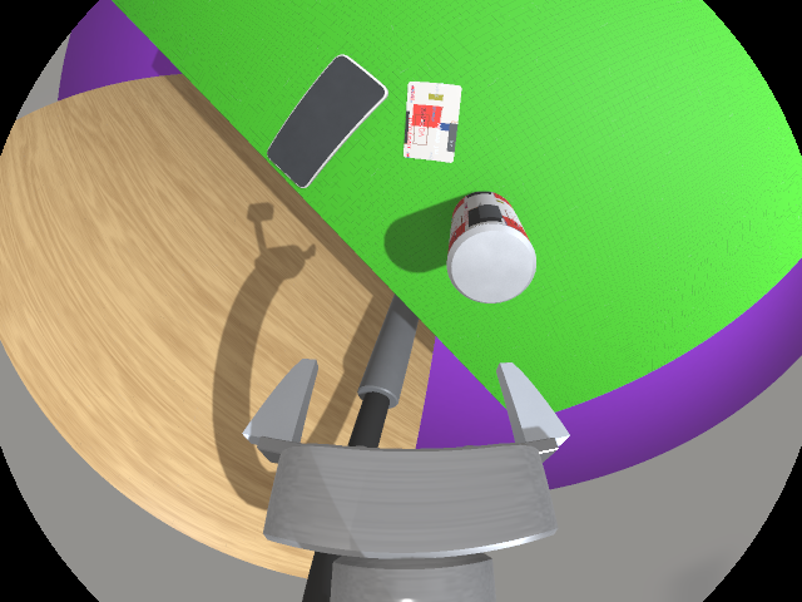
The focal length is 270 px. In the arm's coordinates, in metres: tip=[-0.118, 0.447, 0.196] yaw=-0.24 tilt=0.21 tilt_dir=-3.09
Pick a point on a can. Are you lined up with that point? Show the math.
Can: at (489, 250)
Spot straight below the gripper: (442, 216)
Error right in the image ≈ 0.041 m
Error up in the image ≈ 0.018 m (measured parallel to the ground, though from here the point appears below the landing spot)
Image right, in the arm's axes = (cos(yaw), sin(yaw)) = (cos(-0.24), sin(-0.24)) = (0.971, -0.238)
Image up, in the arm's axes = (-sin(yaw), cos(yaw)) = (0.238, 0.971)
Move = error right * image right + error up * image up = 0.041 * (0.971, -0.238) + 0.018 * (0.238, 0.971) = (0.044, 0.008) m
Goal = tip + move = (-0.118, 0.447) + (0.044, 0.008) = (-0.074, 0.455) m
Length of the move = sqrt(0.044^2 + 0.008^2) = 0.045 m
Lined up (within 0.02 m)? 0.045 >= 0.02, so no
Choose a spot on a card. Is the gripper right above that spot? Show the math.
Card: at (431, 121)
Spot straight below the gripper: (442, 216)
Error right in the image ≈ -0.020 m
Error up in the image ≈ 0.107 m
Image right, in the arm's axes = (cos(yaw), sin(yaw)) = (cos(-0.24), sin(-0.24)) = (0.971, -0.238)
Image up, in the arm's axes = (-sin(yaw), cos(yaw)) = (0.238, 0.971)
Move = error right * image right + error up * image up = -0.020 * (0.971, -0.238) + 0.107 * (0.238, 0.971) = (0.006, 0.109) m
Goal = tip + move = (-0.118, 0.447) + (0.006, 0.109) = (-0.112, 0.556) m
Length of the move = sqrt(0.006^2 + 0.109^2) = 0.109 m
Lined up (within 0.02 m)? 0.109 >= 0.02, so no
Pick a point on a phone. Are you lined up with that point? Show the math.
Phone: at (325, 119)
Spot straight below the gripper: (442, 216)
Error right in the image ≈ -0.136 m
Error up in the image ≈ 0.110 m
Image right, in the arm's axes = (cos(yaw), sin(yaw)) = (cos(-0.24), sin(-0.24)) = (0.971, -0.238)
Image up, in the arm's axes = (-sin(yaw), cos(yaw)) = (0.238, 0.971)
Move = error right * image right + error up * image up = -0.136 * (0.971, -0.238) + 0.110 * (0.238, 0.971) = (-0.106, 0.139) m
Goal = tip + move = (-0.118, 0.447) + (-0.106, 0.139) = (-0.224, 0.586) m
Length of the move = sqrt((-0.106)^2 + 0.139^2) = 0.175 m
Lined up (within 0.02 m)? 0.175 >= 0.02, so no
